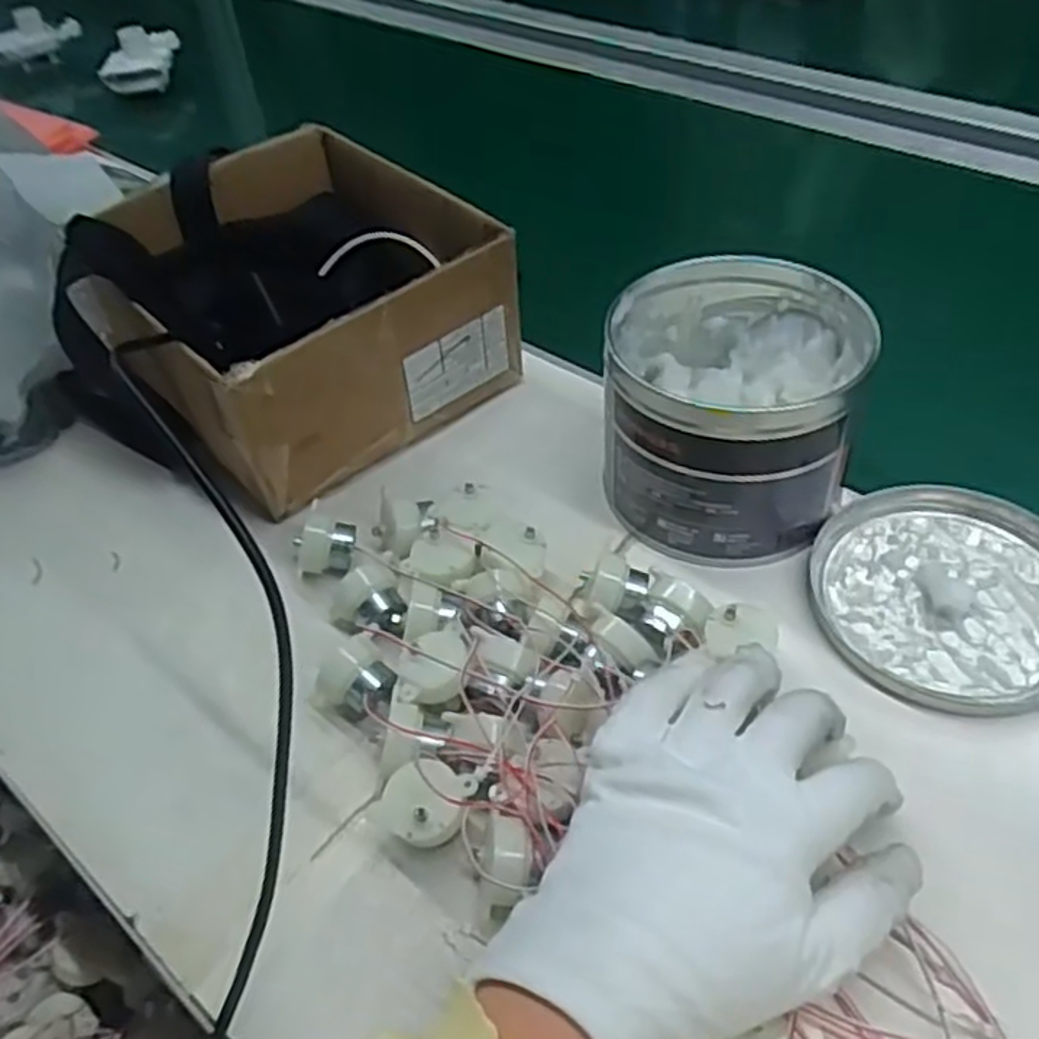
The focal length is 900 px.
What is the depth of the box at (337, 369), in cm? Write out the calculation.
Endpoints: (164, 401), (489, 214)
Actual size ≈ 23.1 cm
Apparent size = √((489 − 164)² + (401 − 214)²) = 375 px
Distance from the camera = focal length × actual size / apparent size = 900 × 23.1 / 375 = 55.4 cm
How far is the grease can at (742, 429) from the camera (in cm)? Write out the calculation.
Endpoints: (742, 255), (742, 564)
Actual size ≈ 16.2 cm
Apparent size = 564 − 255 = 309 px
Distance from the camera = focal length × actual size / apparent size = 900 × 16.2 / 309 = 47.2 cm
